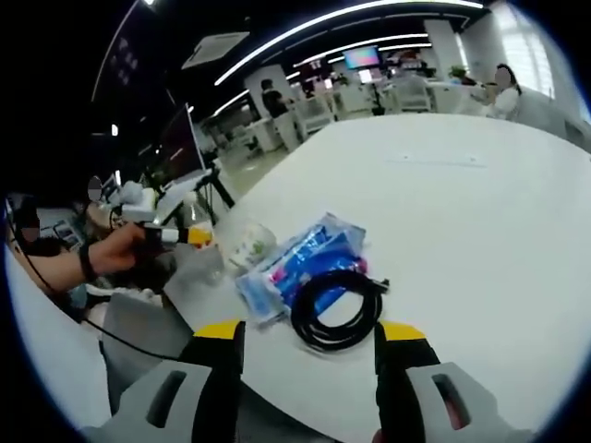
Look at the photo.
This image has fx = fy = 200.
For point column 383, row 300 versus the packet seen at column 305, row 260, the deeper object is the packet seen at column 305, row 260.
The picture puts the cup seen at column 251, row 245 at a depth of 338 mm.
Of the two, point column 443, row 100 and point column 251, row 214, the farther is point column 443, row 100.
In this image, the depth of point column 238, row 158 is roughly 4533 mm.
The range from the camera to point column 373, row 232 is 320 mm.
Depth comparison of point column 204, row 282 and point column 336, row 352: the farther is point column 204, row 282.
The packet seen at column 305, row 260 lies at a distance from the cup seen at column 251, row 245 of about 113 mm.
